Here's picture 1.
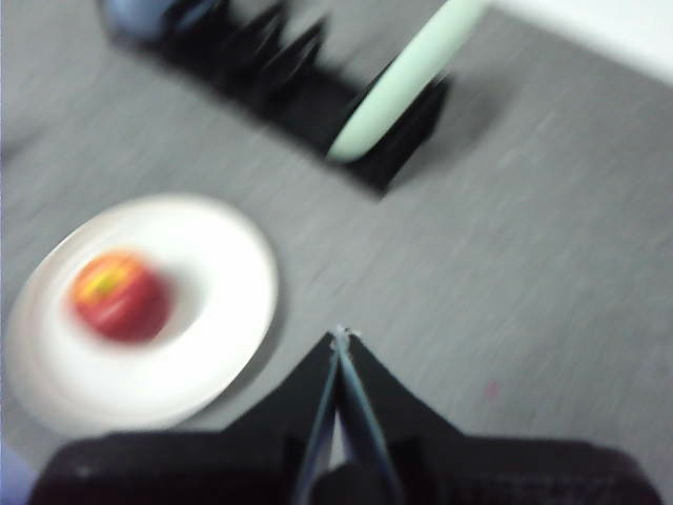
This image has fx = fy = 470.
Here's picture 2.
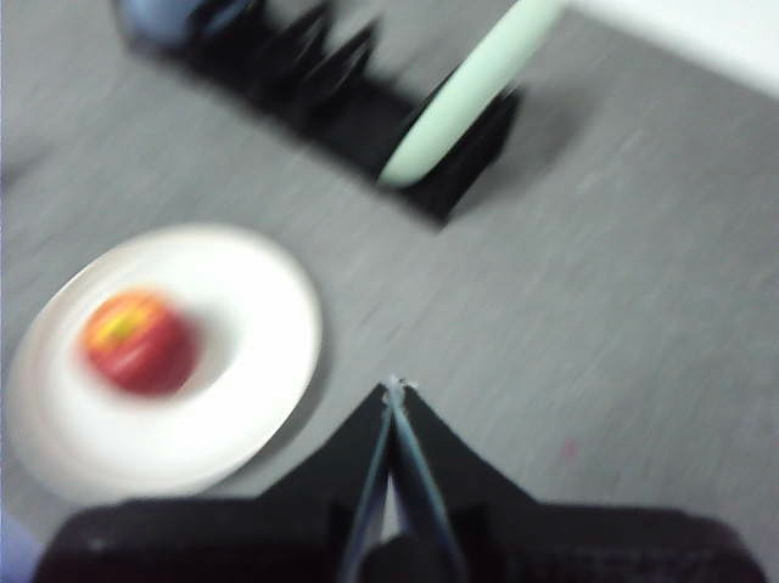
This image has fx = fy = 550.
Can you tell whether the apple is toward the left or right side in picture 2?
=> Left.
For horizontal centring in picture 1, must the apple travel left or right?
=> Right.
